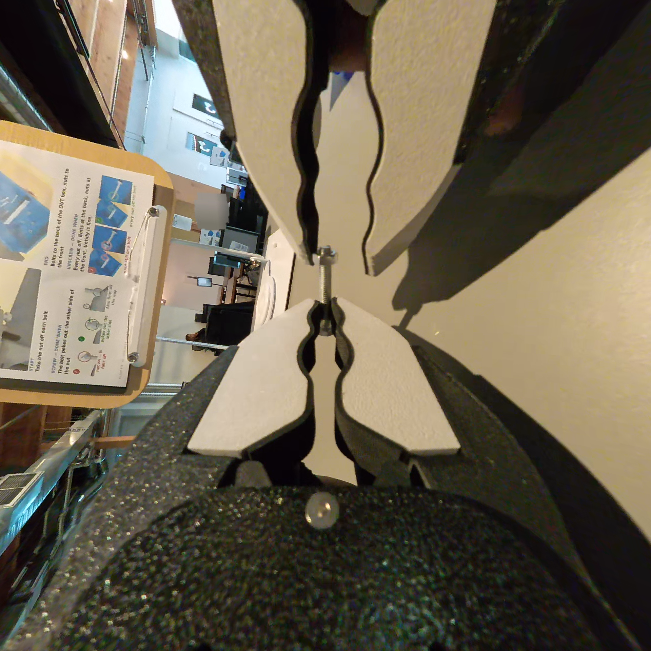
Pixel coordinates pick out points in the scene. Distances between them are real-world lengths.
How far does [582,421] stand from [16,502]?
4.72 m

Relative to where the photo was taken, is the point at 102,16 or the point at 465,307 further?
the point at 102,16

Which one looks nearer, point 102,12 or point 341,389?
point 341,389

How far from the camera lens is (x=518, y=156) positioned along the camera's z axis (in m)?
0.11

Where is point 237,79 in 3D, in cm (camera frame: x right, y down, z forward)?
(-2.6, -7.3, 8.1)

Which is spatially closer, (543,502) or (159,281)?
(543,502)

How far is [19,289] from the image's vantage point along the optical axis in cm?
33.3

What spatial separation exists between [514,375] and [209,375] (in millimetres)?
103

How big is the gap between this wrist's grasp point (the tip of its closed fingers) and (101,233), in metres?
0.37

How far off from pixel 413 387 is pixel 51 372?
17.96 inches

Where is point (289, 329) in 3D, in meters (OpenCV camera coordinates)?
(-0.014, 0.001, 0.104)

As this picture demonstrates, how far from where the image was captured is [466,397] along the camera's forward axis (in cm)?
7.8

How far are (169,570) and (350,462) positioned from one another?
0.480 feet

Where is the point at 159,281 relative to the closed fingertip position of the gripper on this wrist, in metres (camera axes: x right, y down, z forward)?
(-0.225, -0.049, 0.225)

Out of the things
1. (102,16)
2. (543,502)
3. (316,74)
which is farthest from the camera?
(102,16)

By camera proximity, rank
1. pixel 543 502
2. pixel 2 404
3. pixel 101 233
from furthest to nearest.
1. pixel 2 404
2. pixel 101 233
3. pixel 543 502

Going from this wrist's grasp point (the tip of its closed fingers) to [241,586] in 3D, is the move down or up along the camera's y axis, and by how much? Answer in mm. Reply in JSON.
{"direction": "down", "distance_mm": 49}

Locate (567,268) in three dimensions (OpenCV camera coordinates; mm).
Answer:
(77, -18, 87)

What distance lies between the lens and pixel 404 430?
0.07 m

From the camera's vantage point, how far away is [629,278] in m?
0.07

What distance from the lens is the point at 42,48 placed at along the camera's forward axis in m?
2.35

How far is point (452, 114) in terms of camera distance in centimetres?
7.2

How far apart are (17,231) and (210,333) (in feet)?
9.90

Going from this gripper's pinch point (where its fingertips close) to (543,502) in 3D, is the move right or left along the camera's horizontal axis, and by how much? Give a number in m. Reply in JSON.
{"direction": "right", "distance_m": 0.044}

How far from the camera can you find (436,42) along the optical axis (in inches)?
2.51

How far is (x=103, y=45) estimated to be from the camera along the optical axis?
4963 millimetres

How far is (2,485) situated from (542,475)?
16.483 ft
